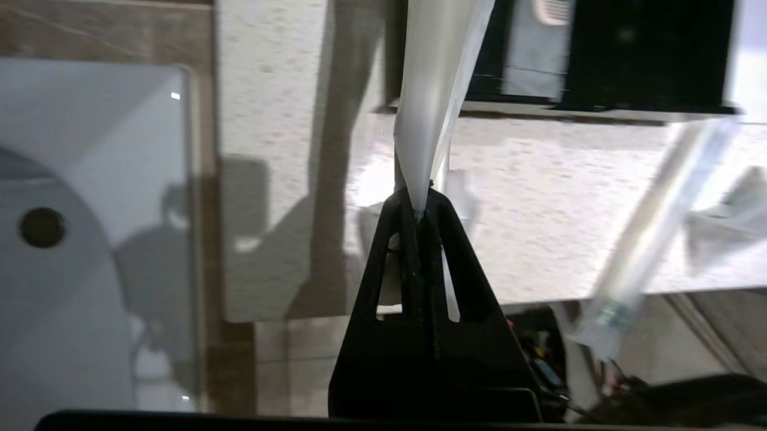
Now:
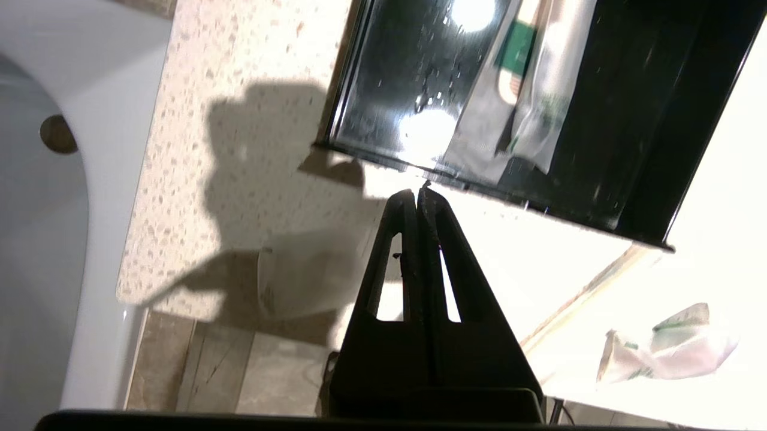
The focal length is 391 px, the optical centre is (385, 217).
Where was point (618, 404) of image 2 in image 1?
[713, 284]
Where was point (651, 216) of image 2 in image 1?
[702, 94]
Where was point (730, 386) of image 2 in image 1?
out of view
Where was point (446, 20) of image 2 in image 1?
out of view
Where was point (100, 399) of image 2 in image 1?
out of view
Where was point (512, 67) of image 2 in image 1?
out of view
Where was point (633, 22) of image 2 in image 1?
out of view
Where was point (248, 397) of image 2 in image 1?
out of view
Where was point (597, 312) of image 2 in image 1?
[673, 200]
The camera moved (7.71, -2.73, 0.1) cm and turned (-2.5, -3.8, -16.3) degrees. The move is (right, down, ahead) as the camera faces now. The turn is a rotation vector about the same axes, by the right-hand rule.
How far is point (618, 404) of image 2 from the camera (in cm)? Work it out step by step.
Match in image 1: (713, 284)
Lens distortion: small
Without the rotation = (713, 284) rotated by (2.5, 3.8, 16.3) degrees = (723, 367)
Parallax in x = 723 - 618 = 105 px
Pixels from centre = 723 - 385 = 338 px
Depth = (focal length * move right - pixels from centre * move ahead) / parallax = (391 * 7.71 - 338 * 0.1) / 105 = (3014.61 - 33.8) / 105 = 2980.81 / 105 = 28.4 cm
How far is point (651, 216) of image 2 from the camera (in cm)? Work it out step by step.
Match in image 1: (702, 94)
Lens distortion: small
Without the rotation = (702, 94) rotated by (2.5, 3.8, 16.3) degrees = (777, 172)
Parallax in x = 777 - 651 = 126 px
Pixels from centre = 777 - 385 = 392 px
Depth = (focal length * move right - pixels from centre * move ahead) / parallax = (391 * 7.71 - 392 * 0.1) / 126 = (3014.61 - 39.2) / 126 = 2975.41 / 126 = 23.6 cm
